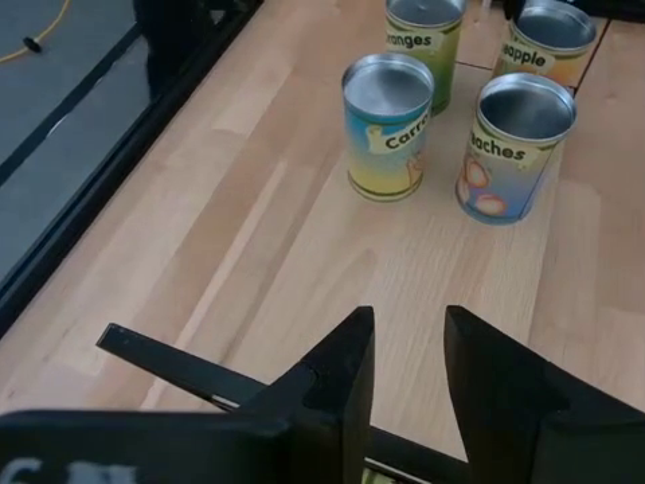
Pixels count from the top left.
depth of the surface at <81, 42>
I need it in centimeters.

Approximately 220.3 centimeters

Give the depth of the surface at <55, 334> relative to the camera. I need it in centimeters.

Approximately 41.1 centimeters

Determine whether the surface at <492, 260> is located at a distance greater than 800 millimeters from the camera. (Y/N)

N

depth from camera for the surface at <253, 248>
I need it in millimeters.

Approximately 437 millimeters

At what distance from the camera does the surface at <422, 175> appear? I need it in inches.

Approximately 15.6 inches

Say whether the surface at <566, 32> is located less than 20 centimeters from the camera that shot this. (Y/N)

N

